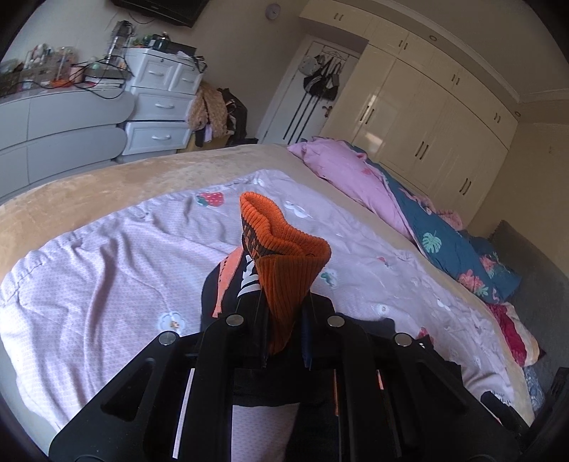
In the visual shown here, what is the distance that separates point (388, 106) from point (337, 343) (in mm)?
2804

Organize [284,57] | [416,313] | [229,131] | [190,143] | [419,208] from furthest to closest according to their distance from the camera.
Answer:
1. [284,57]
2. [229,131]
3. [190,143]
4. [419,208]
5. [416,313]

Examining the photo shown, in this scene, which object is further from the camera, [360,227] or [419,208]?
[419,208]

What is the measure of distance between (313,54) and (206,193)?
3.36 metres

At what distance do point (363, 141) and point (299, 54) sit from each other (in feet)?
5.88

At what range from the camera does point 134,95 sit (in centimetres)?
80.0

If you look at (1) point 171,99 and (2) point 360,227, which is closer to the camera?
(2) point 360,227

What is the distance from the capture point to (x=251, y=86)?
2303mm

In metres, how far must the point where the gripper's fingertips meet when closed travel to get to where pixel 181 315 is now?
0.17

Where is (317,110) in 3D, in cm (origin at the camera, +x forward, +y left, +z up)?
(293.1, -49.7, 174.2)

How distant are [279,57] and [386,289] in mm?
3106

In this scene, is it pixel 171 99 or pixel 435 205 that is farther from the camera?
pixel 435 205

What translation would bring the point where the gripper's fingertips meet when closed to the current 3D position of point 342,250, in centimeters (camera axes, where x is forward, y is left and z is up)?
(41.3, -14.7, -2.5)

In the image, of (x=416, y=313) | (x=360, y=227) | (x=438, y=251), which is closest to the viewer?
(x=416, y=313)

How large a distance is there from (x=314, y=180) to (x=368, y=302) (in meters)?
0.78

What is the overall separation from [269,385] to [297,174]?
912 mm

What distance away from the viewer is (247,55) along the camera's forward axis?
5.957 feet

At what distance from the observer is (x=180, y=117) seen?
4.008 feet

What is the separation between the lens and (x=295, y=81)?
2821 millimetres

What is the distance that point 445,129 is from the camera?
1.95 meters

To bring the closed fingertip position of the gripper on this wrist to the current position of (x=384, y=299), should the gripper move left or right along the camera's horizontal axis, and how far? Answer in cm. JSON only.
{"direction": "right", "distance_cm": 23.3}

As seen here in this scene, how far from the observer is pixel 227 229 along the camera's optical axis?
0.40m

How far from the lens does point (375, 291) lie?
0.46 metres

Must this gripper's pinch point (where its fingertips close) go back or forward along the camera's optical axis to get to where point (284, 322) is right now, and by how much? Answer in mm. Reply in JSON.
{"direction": "back", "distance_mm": 44}

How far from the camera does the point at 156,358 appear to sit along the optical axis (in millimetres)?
51

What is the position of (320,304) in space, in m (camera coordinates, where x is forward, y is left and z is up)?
(0.085, -0.015, -0.032)

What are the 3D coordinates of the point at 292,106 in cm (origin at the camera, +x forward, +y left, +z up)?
(301.6, -12.8, 185.7)
